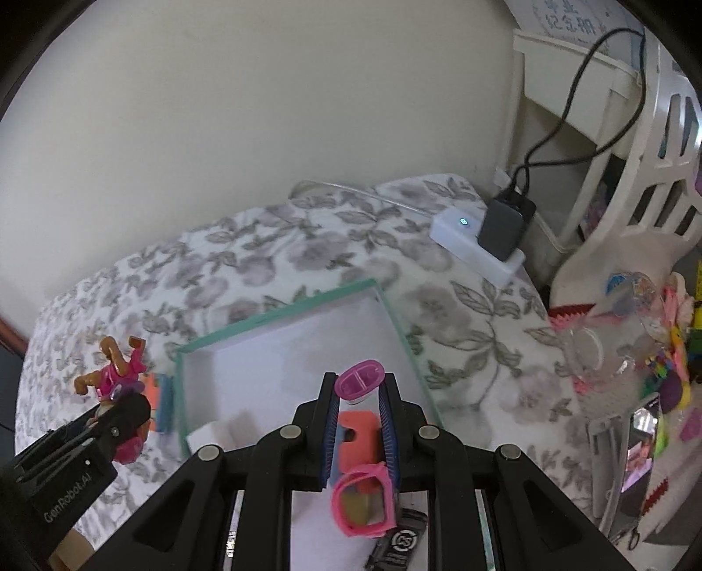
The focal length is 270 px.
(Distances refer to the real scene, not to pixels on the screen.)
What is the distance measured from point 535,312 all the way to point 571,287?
6.3cm

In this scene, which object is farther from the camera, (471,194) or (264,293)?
(471,194)

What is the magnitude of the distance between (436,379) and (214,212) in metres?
0.446

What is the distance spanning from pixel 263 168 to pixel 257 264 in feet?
0.580

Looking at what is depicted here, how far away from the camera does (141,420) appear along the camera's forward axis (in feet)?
0.375

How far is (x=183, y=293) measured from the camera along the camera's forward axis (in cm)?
32.8

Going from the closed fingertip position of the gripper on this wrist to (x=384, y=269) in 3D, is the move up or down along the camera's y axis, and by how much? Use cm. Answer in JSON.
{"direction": "up", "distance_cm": 8.2}

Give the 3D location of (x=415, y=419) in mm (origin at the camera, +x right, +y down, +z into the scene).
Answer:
(21, 38, 87)

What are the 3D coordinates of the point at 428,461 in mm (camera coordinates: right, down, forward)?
(21, 44, 67)

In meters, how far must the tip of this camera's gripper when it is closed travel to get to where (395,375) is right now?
0.121

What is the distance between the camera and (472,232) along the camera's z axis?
28.7 centimetres

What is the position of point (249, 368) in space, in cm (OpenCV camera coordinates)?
(-10.9, 6.1, 26.0)

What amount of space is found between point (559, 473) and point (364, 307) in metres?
0.269

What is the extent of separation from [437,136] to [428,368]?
36.9 cm

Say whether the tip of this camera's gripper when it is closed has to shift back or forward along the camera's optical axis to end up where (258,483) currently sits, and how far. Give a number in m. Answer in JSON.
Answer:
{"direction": "back", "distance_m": 0.076}

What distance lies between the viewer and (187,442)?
0.202 meters

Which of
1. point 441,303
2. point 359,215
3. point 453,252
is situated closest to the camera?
point 441,303

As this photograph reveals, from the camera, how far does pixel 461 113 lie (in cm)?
33.1

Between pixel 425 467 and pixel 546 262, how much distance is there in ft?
1.286

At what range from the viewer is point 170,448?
0.721 ft

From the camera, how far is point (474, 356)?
0.797ft

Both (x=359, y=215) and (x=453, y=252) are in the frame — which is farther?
(x=359, y=215)

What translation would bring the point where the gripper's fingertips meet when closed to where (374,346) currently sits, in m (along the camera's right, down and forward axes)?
(0.017, -0.001, 0.129)

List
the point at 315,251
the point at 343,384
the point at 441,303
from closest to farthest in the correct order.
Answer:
the point at 343,384 < the point at 441,303 < the point at 315,251

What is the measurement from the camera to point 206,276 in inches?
13.31

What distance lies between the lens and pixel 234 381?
254 millimetres

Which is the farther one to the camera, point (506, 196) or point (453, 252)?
point (453, 252)
